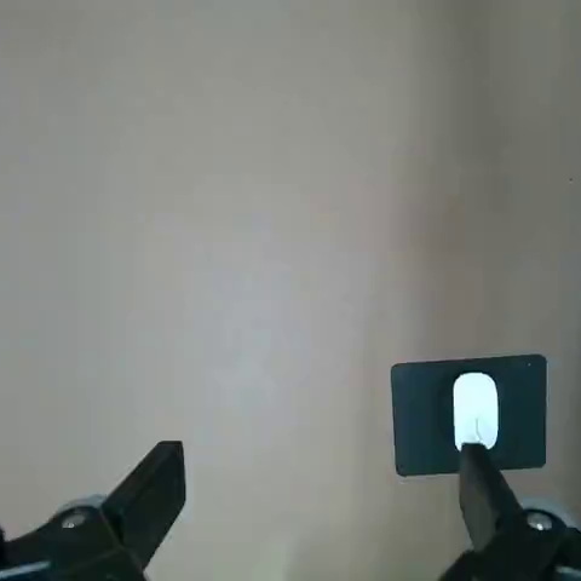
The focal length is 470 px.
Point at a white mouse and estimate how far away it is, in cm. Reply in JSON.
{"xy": [476, 400], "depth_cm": 61.1}
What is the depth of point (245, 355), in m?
0.623
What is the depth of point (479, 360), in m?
0.623
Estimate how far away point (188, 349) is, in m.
0.622
